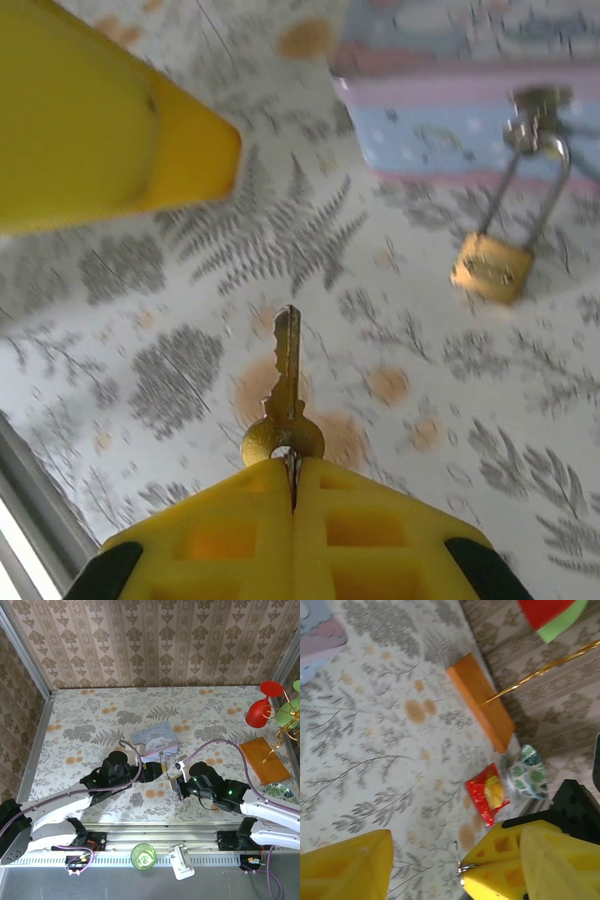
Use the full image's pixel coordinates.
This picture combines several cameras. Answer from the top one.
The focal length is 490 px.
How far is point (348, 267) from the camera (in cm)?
26.0
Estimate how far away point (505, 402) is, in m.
0.208
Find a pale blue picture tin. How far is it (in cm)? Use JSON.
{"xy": [433, 139], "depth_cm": 22.8}
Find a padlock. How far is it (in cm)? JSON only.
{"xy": [493, 264], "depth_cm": 21.4}
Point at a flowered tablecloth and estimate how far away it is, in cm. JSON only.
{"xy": [194, 375], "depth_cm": 26.6}
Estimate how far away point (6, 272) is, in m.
0.355
